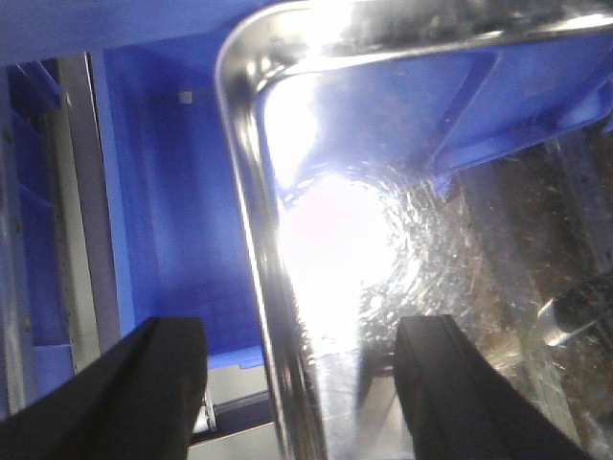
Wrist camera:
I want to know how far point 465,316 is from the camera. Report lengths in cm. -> 19.4 centimeters.
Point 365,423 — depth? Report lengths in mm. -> 161 millimeters.
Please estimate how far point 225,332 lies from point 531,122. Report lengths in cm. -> 52.6 centimeters.
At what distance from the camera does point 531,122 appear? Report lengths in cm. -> 21.6 centimeters.
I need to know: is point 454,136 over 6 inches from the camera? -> Yep.
